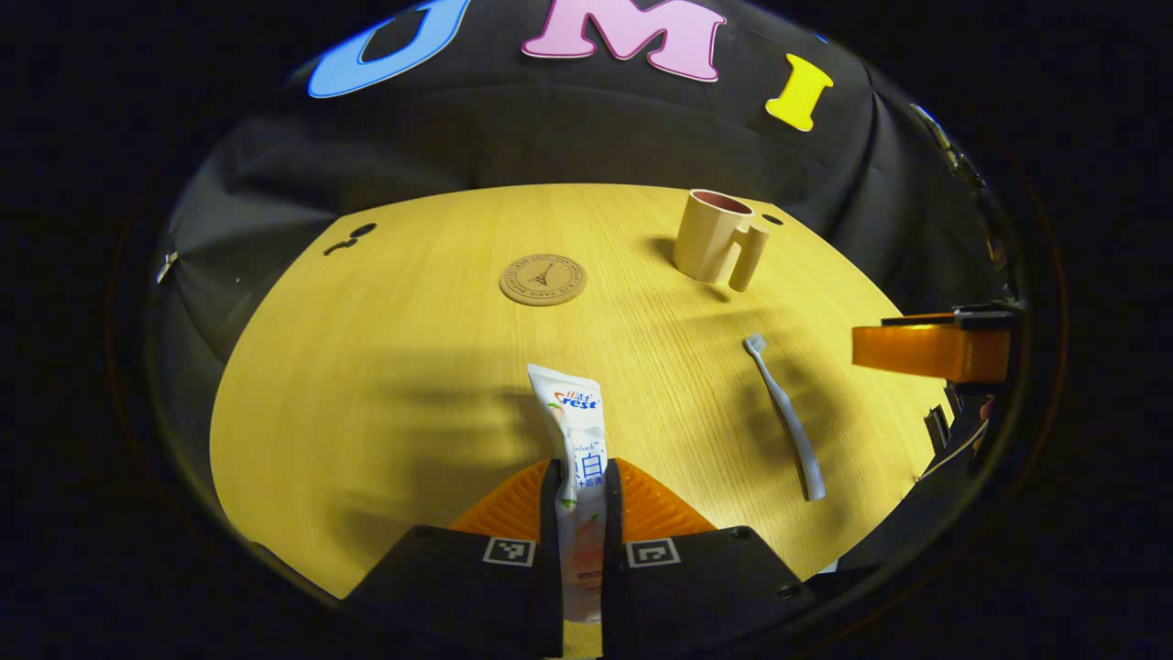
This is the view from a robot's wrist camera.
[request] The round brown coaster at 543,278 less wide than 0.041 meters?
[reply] no
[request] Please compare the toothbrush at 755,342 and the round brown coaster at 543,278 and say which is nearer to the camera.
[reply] the toothbrush
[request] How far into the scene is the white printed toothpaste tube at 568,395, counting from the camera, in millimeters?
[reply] 138 millimeters
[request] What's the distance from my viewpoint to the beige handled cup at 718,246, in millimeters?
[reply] 273 millimeters
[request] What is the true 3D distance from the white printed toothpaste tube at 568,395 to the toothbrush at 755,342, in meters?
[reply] 0.205 meters
